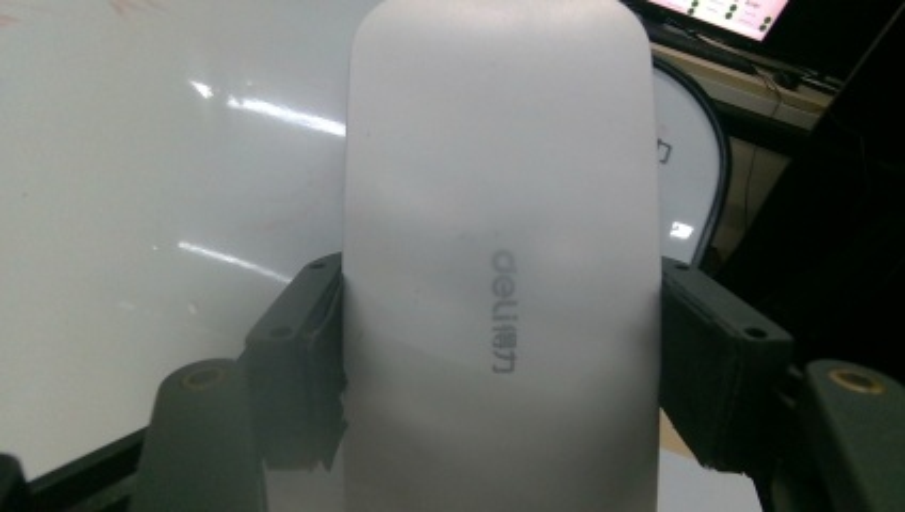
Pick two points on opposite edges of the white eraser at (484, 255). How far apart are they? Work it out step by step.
Physical size ≈ 5.8 cm
Opposite edges: (344, 255), (658, 255)
Size in pixels = 658 − 344 = 314 px
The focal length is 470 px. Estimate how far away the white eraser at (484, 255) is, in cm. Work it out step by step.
Depth = focal length × physical size / size in pixels = 470 × 5.8 / 314 = 8.7 cm
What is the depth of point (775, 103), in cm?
114.3
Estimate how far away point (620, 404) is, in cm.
8.5
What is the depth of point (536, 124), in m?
0.087
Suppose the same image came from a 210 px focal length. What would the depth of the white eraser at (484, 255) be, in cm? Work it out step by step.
Depth = focal length × physical size / size in pixels = 210 × 5.8 / 314 = 3.9 cm
